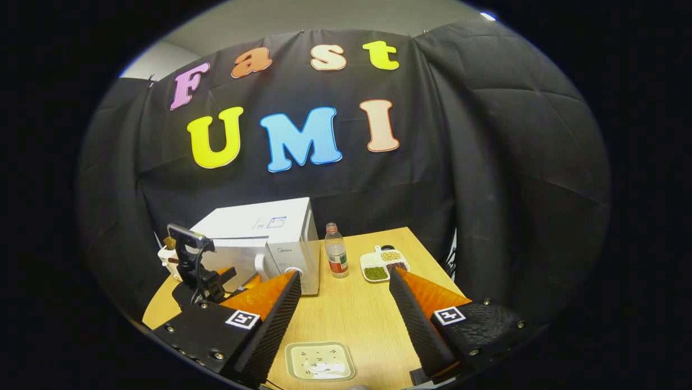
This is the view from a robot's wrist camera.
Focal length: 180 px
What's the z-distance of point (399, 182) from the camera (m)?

It's about 0.845 m away.

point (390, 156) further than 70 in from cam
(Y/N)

N

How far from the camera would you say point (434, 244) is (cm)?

Its depth is about 95.6 cm.

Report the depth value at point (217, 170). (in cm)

Depth: 69.2 cm.

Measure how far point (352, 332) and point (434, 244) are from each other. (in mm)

Looks like 829 mm.

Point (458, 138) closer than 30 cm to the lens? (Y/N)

N

